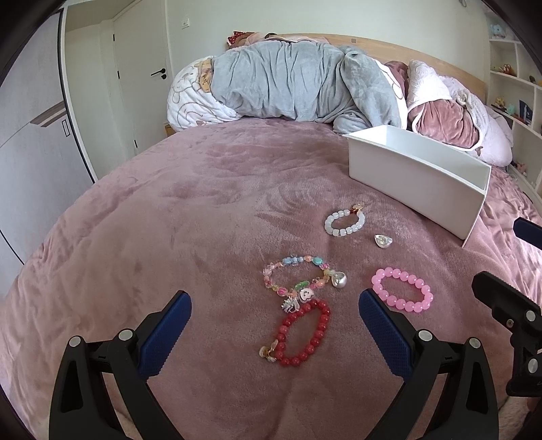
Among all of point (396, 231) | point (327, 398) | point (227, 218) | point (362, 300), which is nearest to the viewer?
point (362, 300)

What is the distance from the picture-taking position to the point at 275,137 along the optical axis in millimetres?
666

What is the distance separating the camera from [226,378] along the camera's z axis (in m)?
0.168

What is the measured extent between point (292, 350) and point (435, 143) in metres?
0.476

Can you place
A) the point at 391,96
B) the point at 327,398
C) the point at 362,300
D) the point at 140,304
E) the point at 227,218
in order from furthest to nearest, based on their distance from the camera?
the point at 391,96, the point at 227,218, the point at 140,304, the point at 327,398, the point at 362,300

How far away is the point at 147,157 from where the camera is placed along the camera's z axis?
0.557m

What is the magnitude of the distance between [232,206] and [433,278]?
35.3 centimetres

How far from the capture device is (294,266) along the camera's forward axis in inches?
10.44

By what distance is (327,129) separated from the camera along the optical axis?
719 mm

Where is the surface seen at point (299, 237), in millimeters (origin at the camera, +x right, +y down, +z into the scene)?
(38, 5, 303)

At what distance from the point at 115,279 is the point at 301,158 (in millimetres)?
501

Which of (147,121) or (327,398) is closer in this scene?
(327,398)

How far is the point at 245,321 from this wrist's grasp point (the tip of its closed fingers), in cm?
10.9

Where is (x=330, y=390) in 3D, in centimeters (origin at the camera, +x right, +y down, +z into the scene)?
(5.4, 14.9, 15.1)

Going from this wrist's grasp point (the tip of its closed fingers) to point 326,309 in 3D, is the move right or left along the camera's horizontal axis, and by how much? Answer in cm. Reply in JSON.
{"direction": "right", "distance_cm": 5.8}

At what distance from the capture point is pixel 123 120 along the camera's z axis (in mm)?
1665

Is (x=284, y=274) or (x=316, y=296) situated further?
(x=284, y=274)

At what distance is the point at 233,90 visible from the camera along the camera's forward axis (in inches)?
28.42

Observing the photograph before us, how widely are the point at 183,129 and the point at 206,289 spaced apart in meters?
0.883

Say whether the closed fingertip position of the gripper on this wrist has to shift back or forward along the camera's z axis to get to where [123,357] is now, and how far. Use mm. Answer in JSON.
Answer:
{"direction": "back", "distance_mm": 82}

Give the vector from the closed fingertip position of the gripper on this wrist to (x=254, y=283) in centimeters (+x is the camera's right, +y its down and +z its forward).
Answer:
(-2.3, 2.6, 12.0)

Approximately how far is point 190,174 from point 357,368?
0.519 meters

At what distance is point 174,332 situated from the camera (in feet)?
0.277

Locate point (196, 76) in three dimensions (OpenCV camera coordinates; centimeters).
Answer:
(-35.1, -71.7, 70.1)

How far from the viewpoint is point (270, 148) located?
0.594 m

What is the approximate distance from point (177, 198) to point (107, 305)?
0.264 m

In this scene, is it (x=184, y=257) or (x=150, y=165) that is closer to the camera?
(x=184, y=257)
